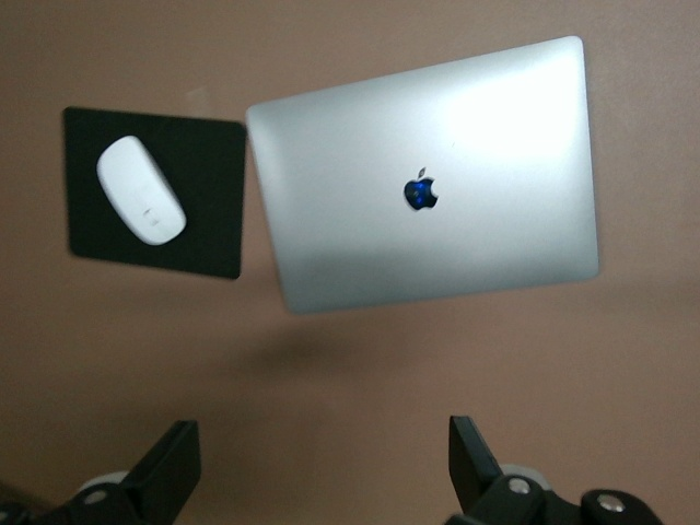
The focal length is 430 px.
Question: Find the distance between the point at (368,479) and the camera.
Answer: Approximately 47.5 centimeters

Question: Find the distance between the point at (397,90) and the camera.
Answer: Approximately 37.9 centimeters

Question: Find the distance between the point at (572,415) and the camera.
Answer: Approximately 42.2 centimeters

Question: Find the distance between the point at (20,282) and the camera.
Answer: Approximately 49.8 centimeters

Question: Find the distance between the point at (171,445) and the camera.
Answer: Approximately 12.9 centimeters

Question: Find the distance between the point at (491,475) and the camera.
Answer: Approximately 11.4 centimeters

